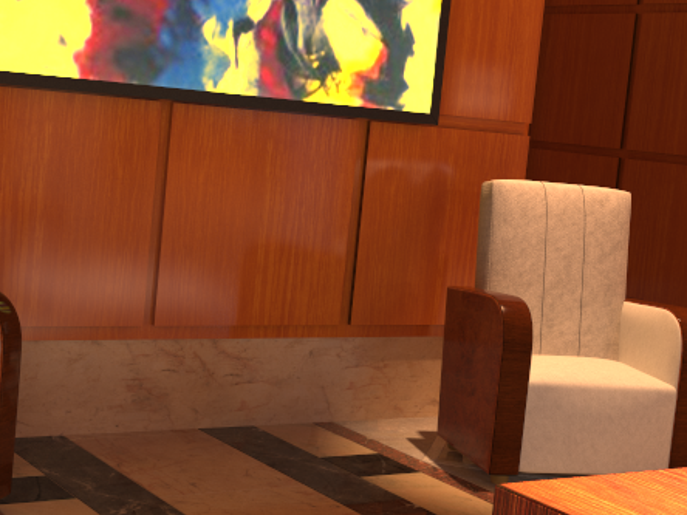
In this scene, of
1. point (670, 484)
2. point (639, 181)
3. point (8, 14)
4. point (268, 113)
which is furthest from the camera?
point (639, 181)

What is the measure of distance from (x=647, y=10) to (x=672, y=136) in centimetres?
74

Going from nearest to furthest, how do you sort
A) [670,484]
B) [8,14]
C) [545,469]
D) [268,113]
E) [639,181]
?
[670,484] < [8,14] < [545,469] < [268,113] < [639,181]

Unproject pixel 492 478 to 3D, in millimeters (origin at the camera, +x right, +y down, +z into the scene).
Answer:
(478, 709, 4422)

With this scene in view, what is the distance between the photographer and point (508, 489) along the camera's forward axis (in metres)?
2.33

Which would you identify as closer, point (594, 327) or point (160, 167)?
point (160, 167)

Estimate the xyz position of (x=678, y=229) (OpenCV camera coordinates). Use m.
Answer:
(1.77, -0.15, 7.30)

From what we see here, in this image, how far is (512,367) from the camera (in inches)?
171

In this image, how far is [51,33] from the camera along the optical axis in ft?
13.7

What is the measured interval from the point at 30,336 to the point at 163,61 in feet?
3.22

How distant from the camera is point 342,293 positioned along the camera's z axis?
5.03m

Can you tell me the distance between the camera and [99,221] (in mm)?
4428

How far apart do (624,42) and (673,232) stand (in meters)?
1.13

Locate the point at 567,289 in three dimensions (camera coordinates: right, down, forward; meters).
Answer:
(0.78, 0.11, 4.82)

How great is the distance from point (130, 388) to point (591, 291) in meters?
1.64

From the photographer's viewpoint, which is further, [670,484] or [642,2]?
[642,2]

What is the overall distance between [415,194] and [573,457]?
121 cm

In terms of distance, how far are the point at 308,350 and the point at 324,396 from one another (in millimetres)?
197

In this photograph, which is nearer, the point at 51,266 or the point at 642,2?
the point at 51,266

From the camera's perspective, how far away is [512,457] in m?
4.39

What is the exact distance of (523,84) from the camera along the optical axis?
5.34 metres

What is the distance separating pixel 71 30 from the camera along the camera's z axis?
422cm

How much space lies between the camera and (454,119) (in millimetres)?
5203
